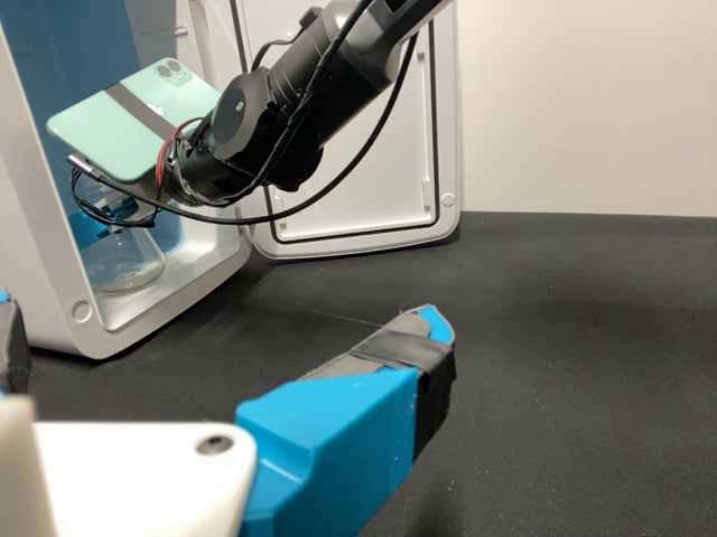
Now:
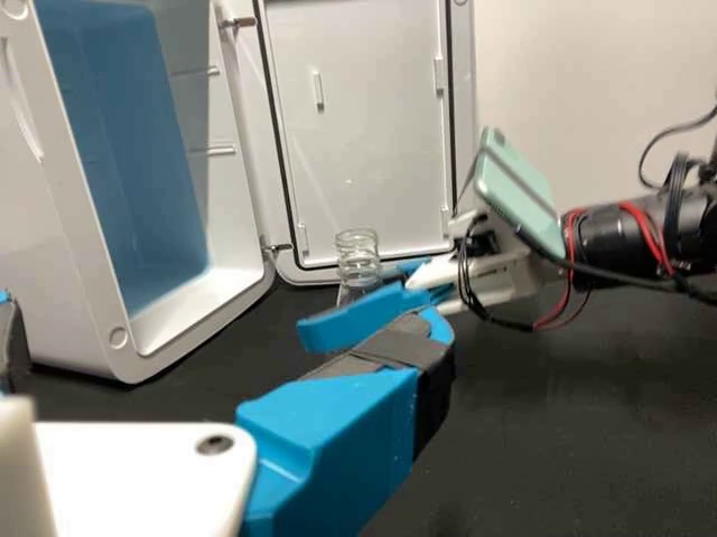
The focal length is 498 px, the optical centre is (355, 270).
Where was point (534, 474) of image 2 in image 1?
[512, 445]
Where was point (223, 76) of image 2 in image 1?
[191, 35]
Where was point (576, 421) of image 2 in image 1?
[555, 391]
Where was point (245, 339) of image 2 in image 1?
[219, 314]
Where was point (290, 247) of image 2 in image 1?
[267, 221]
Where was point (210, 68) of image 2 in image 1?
[177, 29]
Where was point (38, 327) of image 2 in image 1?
out of view
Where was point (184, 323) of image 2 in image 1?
[154, 298]
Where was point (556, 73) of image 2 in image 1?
[540, 39]
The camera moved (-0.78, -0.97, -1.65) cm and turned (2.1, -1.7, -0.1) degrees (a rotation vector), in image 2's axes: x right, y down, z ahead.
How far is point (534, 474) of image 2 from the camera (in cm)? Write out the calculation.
Same point in image 1: (512, 445)
Lens distortion: small
Corrected for the turn = (512, 445) rotated by (-2.1, 1.7, 0.1) degrees = (530, 468)
Disparity in y = 468 - 474 = -6 px, too small to triangulate
Depth ≈ 32.2 cm
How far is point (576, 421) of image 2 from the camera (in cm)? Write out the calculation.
Same point in image 1: (555, 391)
Lens distortion: small
Corrected for the turn = (555, 391) rotated by (-2.1, 1.7, 0.1) degrees = (574, 413)
Disparity in y = 413 - 421 = -8 px, too small to triangulate
Depth ≈ 36.6 cm
